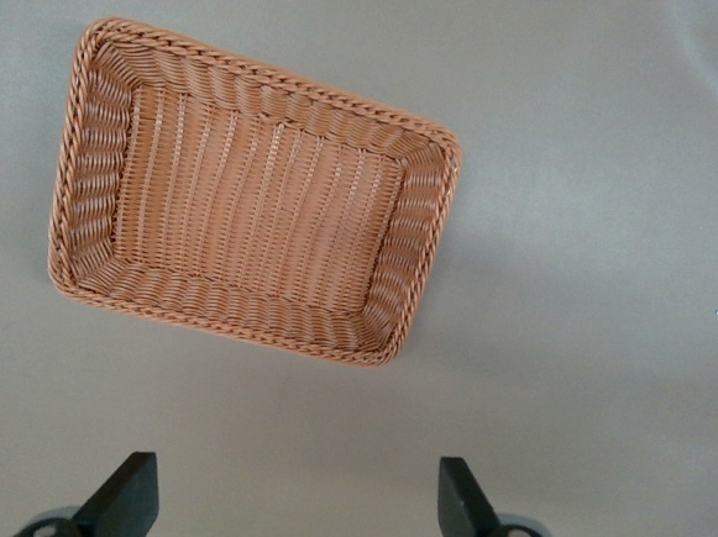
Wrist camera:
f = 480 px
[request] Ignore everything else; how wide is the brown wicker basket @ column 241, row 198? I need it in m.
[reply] 0.242
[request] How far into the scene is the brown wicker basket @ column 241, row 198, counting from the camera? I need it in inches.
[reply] 19.1
